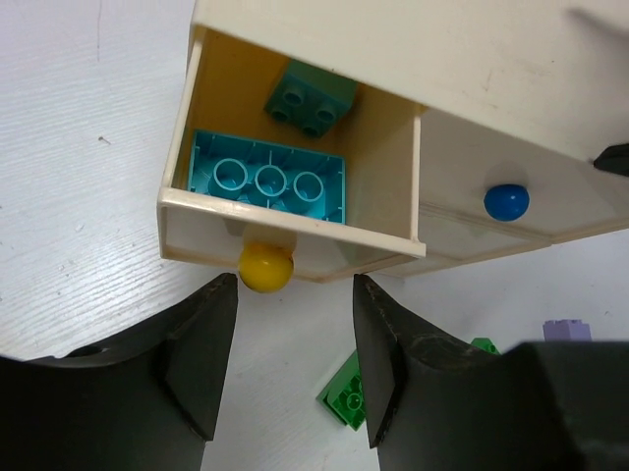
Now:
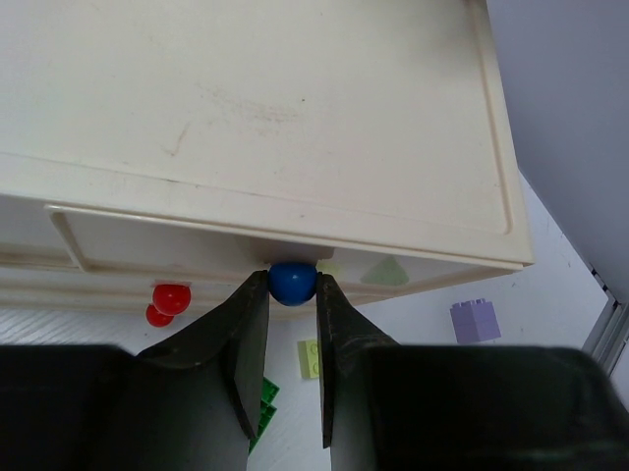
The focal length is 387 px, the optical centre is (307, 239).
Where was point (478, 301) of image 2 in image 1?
[574, 321]
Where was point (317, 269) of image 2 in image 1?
moved
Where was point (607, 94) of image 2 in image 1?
out of view
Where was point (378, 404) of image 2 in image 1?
on the gripper
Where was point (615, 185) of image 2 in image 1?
out of view
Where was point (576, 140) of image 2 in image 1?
out of view
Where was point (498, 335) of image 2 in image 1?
hidden
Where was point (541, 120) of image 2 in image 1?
out of view
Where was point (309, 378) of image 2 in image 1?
hidden
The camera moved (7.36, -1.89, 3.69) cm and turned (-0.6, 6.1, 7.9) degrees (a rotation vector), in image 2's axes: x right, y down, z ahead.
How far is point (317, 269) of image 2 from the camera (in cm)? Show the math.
In image 1: it moved, so can't triangulate
Depth: about 14.9 cm
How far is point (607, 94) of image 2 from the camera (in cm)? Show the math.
In image 1: out of view, so can't triangulate
Depth: about 48.2 cm
